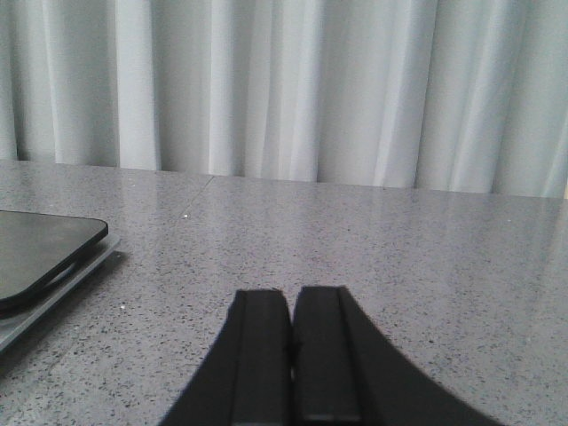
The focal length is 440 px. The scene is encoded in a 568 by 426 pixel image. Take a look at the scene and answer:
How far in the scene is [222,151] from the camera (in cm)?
71.8

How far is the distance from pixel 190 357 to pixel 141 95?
20.38 inches

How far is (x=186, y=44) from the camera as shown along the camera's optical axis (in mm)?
691

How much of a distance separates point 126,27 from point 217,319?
0.521 m

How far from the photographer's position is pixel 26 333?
290mm

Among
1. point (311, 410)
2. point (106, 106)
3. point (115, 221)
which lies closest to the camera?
point (311, 410)

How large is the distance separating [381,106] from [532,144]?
255 mm

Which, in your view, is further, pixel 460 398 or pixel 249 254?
pixel 249 254

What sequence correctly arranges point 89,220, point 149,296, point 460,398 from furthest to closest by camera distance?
point 89,220 → point 149,296 → point 460,398

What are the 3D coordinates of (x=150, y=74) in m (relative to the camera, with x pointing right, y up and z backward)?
(-0.202, 0.197, -0.679)

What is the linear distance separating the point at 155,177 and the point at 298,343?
0.627 meters

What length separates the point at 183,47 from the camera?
0.693 meters

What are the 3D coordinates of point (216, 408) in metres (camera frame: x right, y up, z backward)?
(-0.010, -0.031, -0.065)

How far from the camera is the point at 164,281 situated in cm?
36.7

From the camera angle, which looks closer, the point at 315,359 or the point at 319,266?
the point at 315,359

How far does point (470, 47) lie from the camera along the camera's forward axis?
2.157 ft

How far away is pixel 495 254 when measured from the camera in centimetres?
47.0

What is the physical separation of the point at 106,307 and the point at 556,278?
1.331ft

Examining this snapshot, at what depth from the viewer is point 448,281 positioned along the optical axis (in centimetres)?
40.1

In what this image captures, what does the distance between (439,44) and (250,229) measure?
42.0 centimetres

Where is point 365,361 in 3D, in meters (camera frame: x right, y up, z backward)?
(0.014, -0.027, -0.075)

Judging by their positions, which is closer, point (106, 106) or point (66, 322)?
point (66, 322)

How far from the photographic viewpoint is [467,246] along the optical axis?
0.487m
